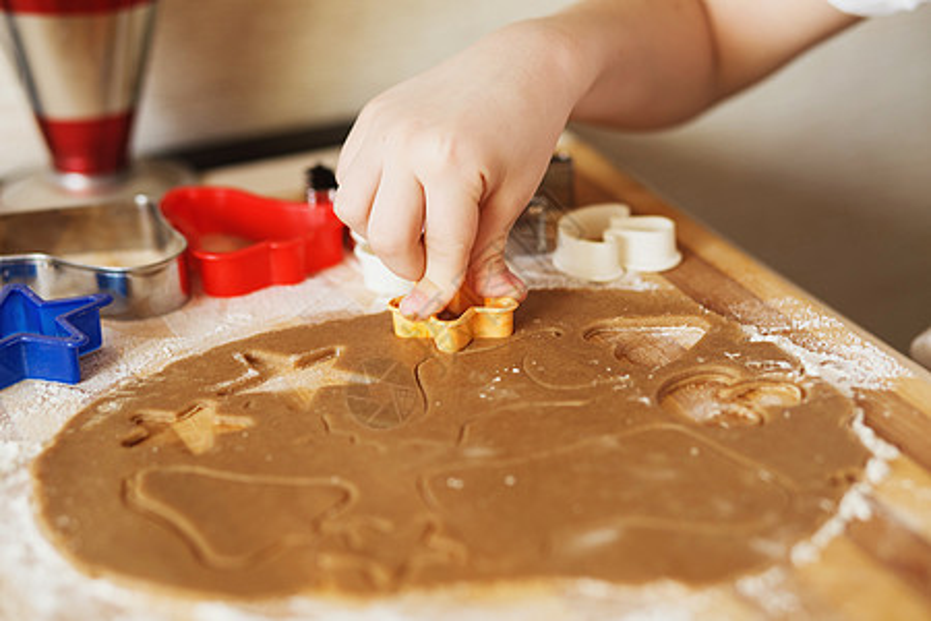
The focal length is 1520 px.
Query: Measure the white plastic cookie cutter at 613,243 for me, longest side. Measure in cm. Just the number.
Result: 4.6
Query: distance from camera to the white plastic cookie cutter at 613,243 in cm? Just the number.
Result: 59.5
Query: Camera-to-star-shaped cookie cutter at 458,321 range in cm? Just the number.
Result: 53.8
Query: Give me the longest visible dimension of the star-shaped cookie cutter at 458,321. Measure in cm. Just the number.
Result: 4.2
